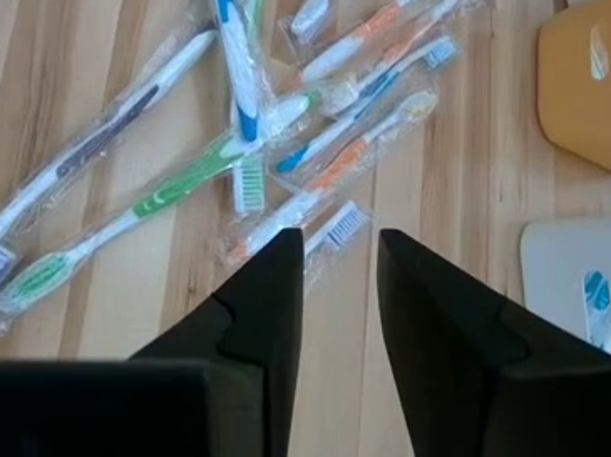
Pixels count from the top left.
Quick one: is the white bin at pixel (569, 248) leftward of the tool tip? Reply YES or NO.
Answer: NO.
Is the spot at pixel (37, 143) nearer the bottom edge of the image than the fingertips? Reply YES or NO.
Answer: NO.
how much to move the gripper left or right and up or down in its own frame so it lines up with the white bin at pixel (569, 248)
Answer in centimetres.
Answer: To center the white bin at pixel (569, 248) on the tool axis, the gripper moves 19.6 centimetres right and 14.8 centimetres down.
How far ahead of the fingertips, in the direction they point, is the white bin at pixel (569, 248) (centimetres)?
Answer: 25.6 centimetres forward.
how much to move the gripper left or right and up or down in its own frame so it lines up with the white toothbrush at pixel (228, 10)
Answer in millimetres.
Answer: The gripper should go 42 millimetres left and 29 millimetres up.
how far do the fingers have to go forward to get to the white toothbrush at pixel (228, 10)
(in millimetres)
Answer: About 186 millimetres, forward only.
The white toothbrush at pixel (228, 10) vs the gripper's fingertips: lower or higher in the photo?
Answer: The white toothbrush at pixel (228, 10) is higher in the photo.
